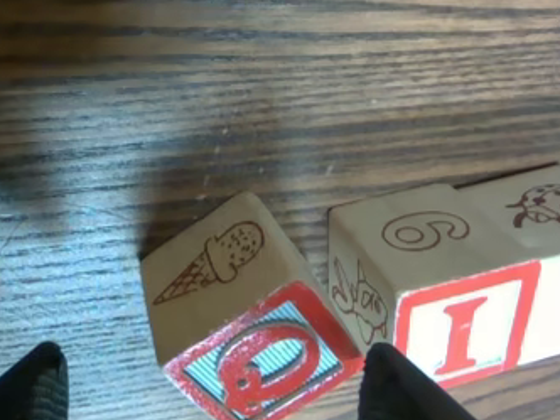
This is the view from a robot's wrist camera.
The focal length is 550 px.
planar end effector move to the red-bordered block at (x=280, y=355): 1.4 centimetres right, then 0.0 centimetres up.
